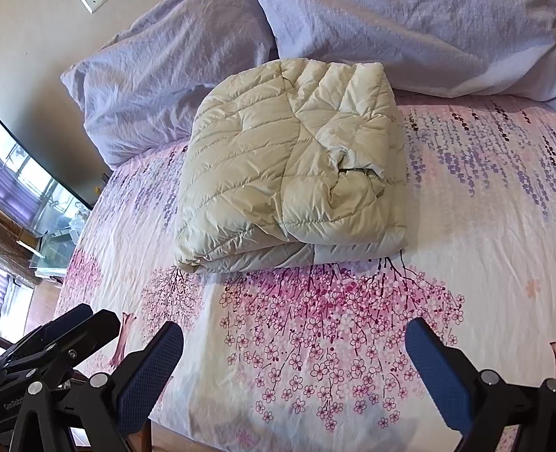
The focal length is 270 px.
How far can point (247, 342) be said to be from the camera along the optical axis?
25.9 cm

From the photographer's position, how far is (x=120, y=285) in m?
0.383

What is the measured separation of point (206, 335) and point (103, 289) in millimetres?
263

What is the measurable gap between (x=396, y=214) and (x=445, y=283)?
0.085 metres

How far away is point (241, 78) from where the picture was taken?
13.79 inches

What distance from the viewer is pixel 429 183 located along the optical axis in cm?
28.5

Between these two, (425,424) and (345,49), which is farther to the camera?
(345,49)

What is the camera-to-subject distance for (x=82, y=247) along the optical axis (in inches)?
20.17

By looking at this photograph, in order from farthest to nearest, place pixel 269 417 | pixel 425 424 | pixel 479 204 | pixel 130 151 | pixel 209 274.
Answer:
pixel 130 151 → pixel 209 274 → pixel 479 204 → pixel 269 417 → pixel 425 424

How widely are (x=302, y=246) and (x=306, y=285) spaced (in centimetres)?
4.7

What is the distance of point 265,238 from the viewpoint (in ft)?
0.789

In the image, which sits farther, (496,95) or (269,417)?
(496,95)

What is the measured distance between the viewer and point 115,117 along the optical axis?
528mm

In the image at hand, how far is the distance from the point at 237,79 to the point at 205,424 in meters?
0.447

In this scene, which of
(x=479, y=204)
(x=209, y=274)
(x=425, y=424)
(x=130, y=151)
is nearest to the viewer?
(x=425, y=424)

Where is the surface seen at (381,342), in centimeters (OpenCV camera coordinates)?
(9.3, 10.4, 21.2)

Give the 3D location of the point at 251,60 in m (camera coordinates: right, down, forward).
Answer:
(-0.052, -0.302, 0.422)

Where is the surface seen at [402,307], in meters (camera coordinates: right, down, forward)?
(0.116, 0.075, 0.222)

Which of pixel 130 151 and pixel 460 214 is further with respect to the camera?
pixel 130 151

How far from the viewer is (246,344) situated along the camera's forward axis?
0.259 m

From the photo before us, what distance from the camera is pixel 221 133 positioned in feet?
1.042

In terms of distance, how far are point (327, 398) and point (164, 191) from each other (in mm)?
438

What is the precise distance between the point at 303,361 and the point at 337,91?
29.7 cm
